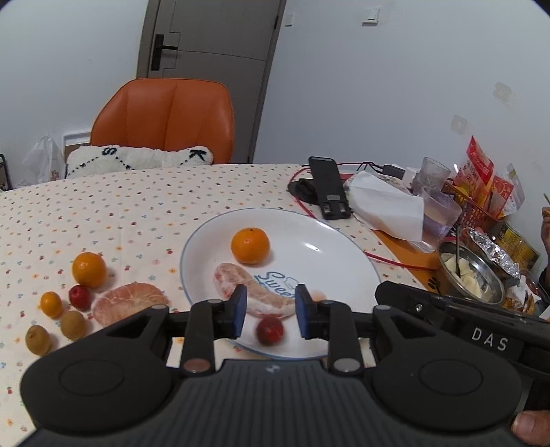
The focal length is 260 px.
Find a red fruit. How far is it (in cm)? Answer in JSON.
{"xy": [270, 331], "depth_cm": 20.0}
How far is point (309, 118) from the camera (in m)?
1.268
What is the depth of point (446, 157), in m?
0.672
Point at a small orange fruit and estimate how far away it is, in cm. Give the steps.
Location: (251, 242)
Opposite edges: (231, 246), (269, 246)
Size in the image = 269 - 231 = 38 px
Physical size ≈ 4.2 cm
Depth = focal length · physical size / size in the image = 260 · 4.2 / 38 = 28.7 cm
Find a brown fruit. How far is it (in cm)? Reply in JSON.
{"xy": [73, 323], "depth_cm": 15.7}
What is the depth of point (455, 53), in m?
0.522
